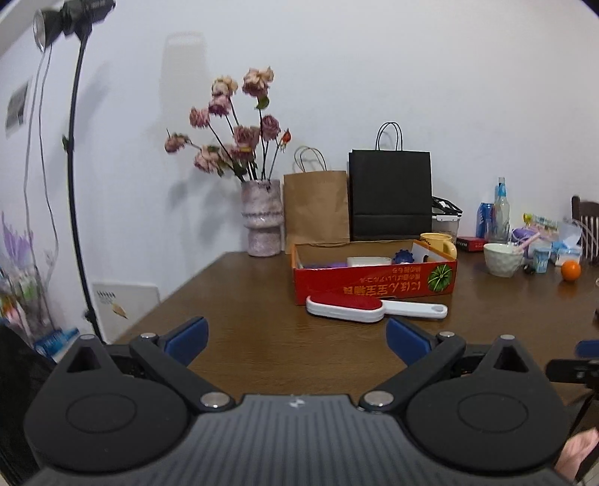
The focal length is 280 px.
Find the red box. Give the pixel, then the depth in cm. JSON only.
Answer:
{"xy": [374, 281], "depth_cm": 49.8}

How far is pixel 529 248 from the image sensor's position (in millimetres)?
622

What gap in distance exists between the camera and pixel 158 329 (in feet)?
1.382

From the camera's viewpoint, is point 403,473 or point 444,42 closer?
point 403,473

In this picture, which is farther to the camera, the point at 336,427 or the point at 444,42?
the point at 444,42

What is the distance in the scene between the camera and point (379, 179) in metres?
0.804

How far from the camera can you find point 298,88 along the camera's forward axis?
0.860 metres

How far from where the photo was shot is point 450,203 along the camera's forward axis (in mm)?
857

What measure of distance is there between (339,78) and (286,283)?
727mm

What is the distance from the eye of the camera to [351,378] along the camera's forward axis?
0.301 meters

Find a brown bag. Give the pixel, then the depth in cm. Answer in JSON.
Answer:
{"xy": [316, 208], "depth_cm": 88.3}

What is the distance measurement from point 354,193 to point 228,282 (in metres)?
0.450

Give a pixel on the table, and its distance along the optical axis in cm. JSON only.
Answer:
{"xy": [240, 347], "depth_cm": 37.6}

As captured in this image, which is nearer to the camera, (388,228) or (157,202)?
(388,228)

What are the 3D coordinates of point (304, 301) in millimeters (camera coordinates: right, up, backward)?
(12, -95, -505)

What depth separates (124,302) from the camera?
3.630 ft

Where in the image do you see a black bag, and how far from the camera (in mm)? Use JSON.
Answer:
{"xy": [390, 194], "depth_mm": 808}

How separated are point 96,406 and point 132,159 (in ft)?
3.917

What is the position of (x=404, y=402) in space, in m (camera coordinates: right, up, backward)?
(0.026, -0.038, -0.058)

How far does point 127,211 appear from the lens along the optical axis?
101.8 centimetres

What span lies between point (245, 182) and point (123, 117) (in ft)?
2.281

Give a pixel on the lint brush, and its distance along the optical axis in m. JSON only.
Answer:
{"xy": [344, 307], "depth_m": 0.437}
